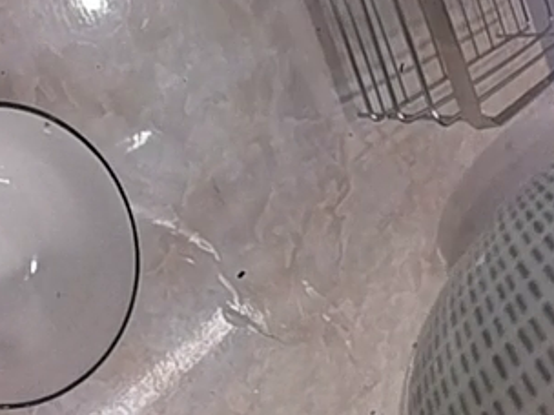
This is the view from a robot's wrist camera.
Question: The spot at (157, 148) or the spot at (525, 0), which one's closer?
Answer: the spot at (157, 148)

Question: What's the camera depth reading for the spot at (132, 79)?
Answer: That's 32.8 centimeters.

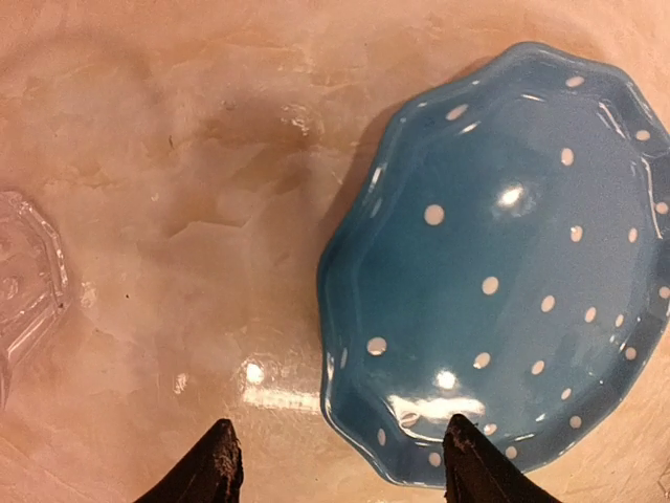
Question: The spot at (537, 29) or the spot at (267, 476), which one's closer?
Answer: the spot at (537, 29)

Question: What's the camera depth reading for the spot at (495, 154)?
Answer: That's 12.3 centimeters.

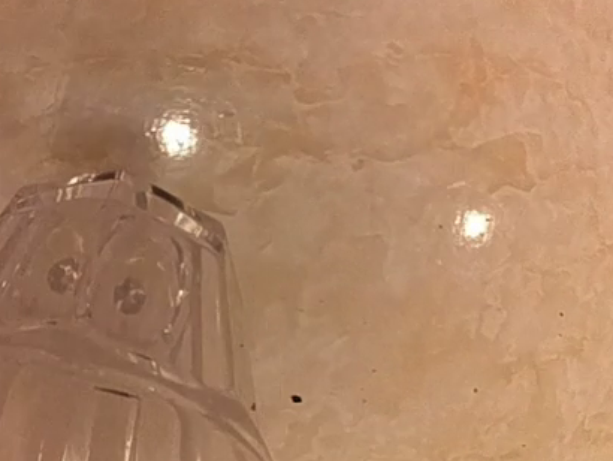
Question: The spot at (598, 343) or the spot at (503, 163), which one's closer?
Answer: the spot at (503, 163)

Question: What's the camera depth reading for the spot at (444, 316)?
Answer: That's 24.6 centimeters.

